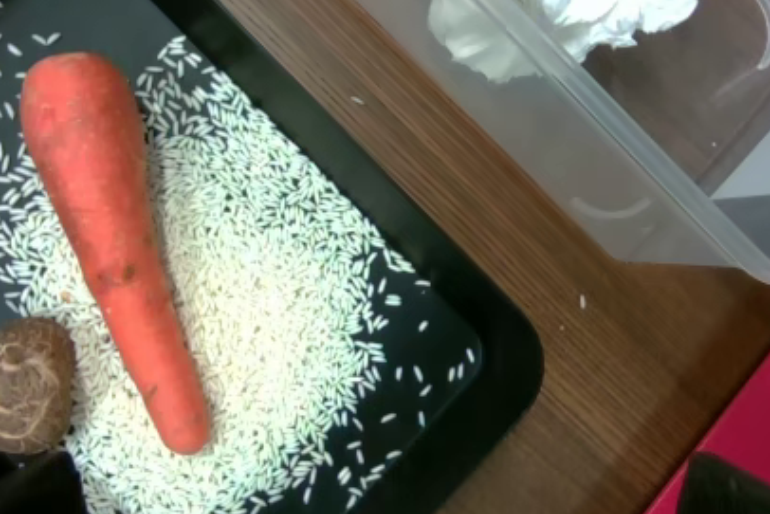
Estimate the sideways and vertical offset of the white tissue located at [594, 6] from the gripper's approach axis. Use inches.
right 3.2 in; up 2.3 in
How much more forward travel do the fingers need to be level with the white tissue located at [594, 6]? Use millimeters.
roughly 188 mm
